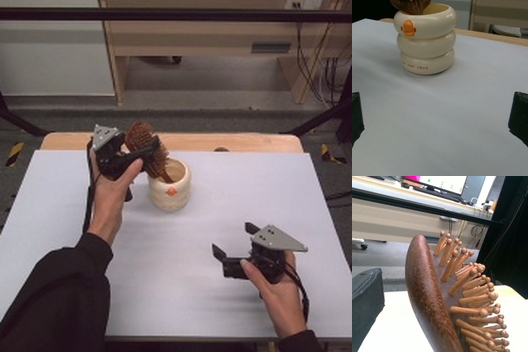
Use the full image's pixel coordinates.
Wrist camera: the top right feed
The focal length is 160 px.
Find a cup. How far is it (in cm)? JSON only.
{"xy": [425, 39], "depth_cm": 24.1}
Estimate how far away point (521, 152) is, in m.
0.162
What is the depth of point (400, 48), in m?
0.270
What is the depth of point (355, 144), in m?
0.183
